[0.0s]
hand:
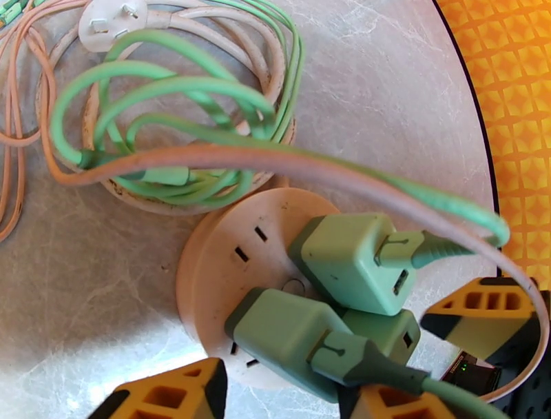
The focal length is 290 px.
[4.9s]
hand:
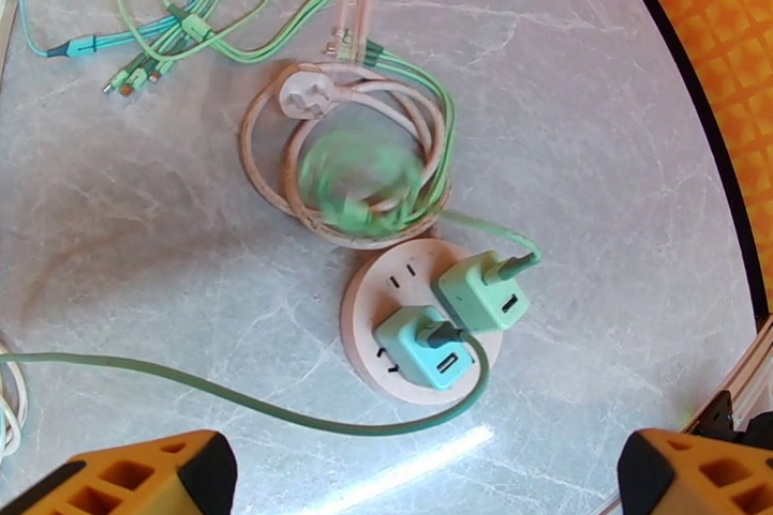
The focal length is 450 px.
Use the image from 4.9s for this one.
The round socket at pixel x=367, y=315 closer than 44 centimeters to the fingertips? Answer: Yes.
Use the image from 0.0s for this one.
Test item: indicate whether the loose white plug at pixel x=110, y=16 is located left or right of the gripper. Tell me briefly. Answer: Left, judging by the image.
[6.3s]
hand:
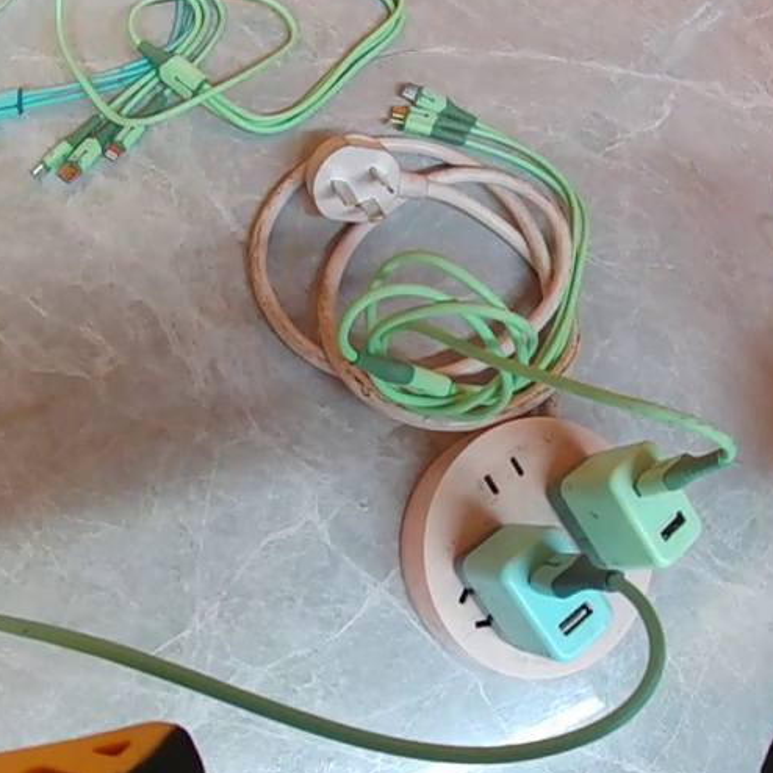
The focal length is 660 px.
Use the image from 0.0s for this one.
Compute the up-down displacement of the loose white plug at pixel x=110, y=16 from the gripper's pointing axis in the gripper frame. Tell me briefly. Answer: Around 12.9 centimeters up, I think.
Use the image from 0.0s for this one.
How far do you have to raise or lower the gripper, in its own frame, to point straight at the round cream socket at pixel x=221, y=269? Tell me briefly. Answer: About 1.6 centimeters up.
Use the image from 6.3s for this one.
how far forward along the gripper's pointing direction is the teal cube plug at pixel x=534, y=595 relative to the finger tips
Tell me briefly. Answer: The teal cube plug at pixel x=534, y=595: 11.3 centimeters.
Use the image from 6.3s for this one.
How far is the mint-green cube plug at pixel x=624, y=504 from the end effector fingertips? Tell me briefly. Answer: That's about 13.1 centimeters.
